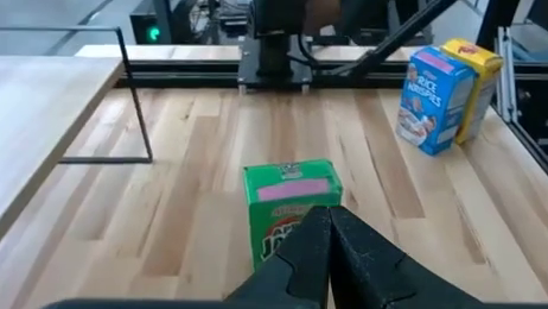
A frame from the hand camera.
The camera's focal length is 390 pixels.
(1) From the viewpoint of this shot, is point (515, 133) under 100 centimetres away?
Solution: yes
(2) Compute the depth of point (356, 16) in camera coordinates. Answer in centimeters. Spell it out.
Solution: twenty-one centimetres
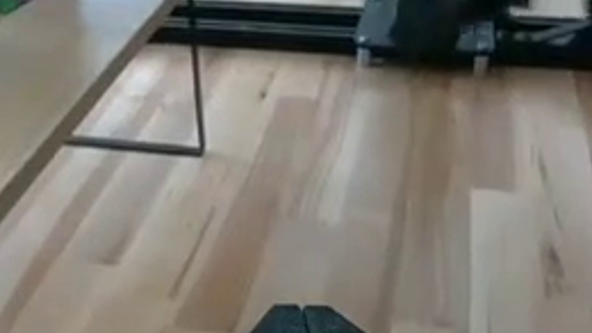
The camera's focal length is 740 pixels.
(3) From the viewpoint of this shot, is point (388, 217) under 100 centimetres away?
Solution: yes
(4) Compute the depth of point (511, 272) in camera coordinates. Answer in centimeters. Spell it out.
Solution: forty-seven centimetres
